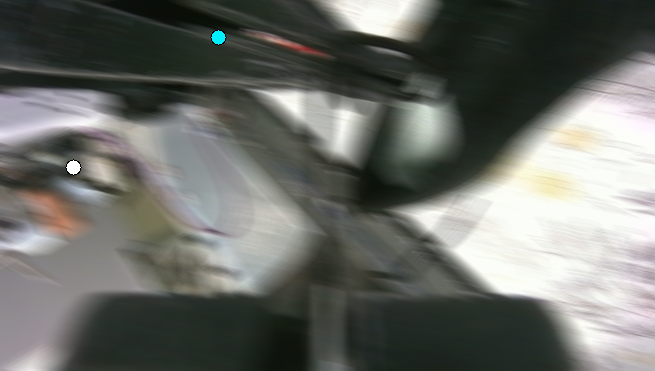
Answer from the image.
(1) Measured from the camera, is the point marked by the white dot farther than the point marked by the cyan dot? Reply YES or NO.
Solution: YES.
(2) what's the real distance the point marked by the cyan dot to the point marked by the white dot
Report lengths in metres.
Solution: 1.513 m.
